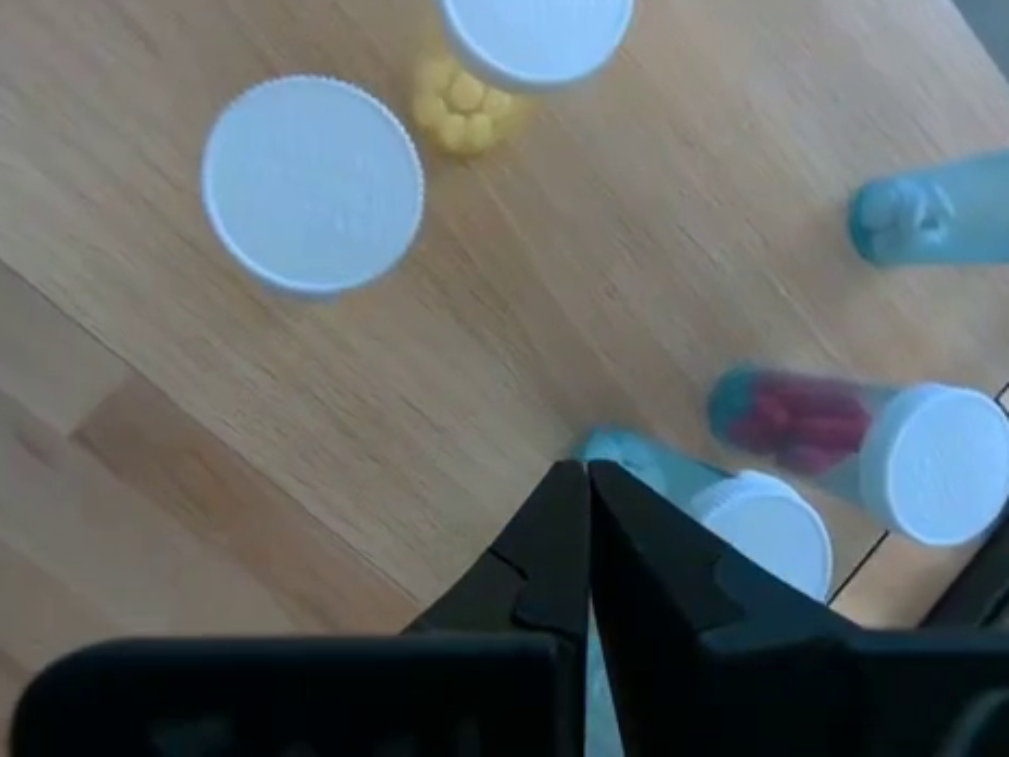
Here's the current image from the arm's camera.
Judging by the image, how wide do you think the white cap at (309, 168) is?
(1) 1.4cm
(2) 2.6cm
(2)
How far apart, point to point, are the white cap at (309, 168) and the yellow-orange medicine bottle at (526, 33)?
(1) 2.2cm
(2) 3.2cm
(2)
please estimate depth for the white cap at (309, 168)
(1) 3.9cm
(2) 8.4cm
(2)
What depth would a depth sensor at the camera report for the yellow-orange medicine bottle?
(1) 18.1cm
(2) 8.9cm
(2)
